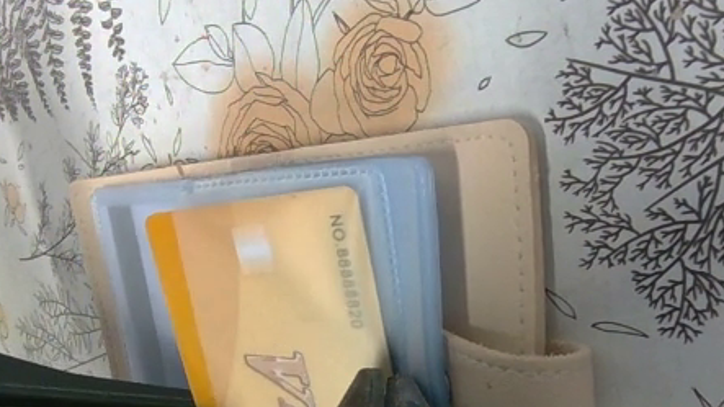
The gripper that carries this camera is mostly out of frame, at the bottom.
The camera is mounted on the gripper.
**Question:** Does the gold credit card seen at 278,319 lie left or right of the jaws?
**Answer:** left

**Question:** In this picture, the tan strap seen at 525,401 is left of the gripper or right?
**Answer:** right

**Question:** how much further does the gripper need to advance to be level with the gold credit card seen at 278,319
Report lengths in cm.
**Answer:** roughly 1.8 centimetres

